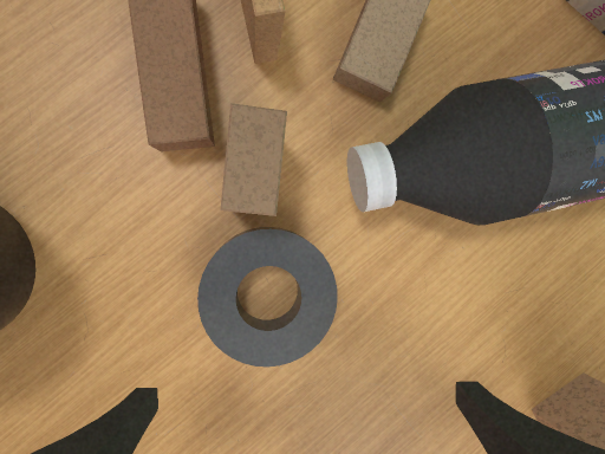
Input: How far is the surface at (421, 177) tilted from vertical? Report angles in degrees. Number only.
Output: 56
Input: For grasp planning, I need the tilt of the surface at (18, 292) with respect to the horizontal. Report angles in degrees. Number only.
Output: 84
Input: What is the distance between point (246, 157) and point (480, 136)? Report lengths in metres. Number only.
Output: 0.09
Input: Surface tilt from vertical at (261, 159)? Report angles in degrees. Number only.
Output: 90
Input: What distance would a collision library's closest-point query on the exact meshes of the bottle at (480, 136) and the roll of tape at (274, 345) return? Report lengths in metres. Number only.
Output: 0.03
